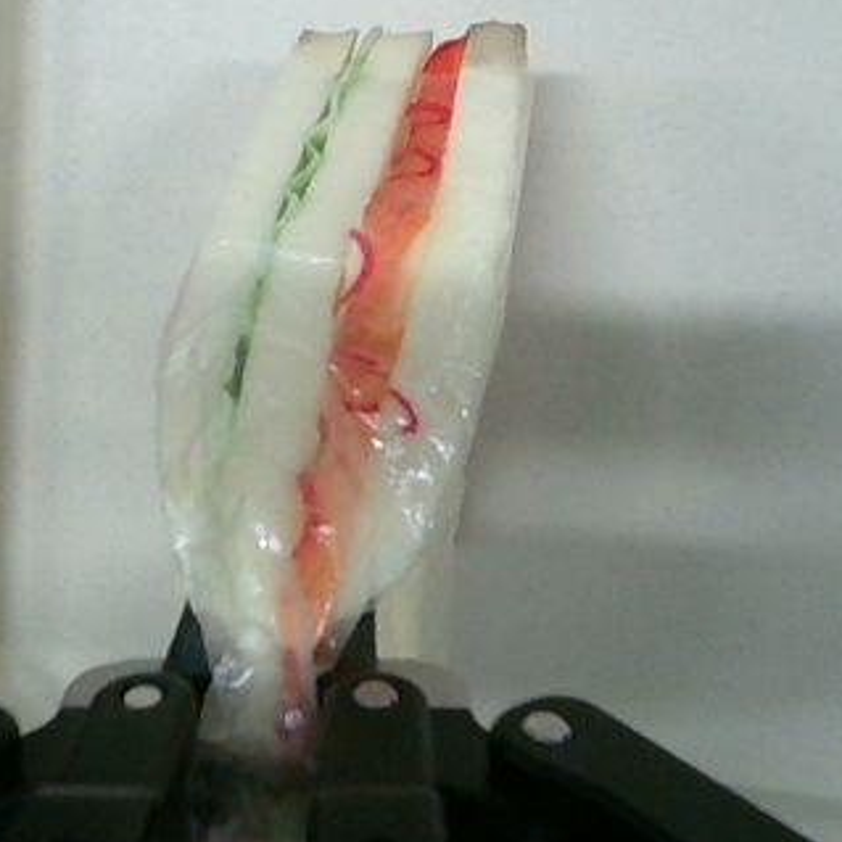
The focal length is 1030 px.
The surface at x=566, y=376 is 0 mm above the table.
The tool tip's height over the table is 88 mm.
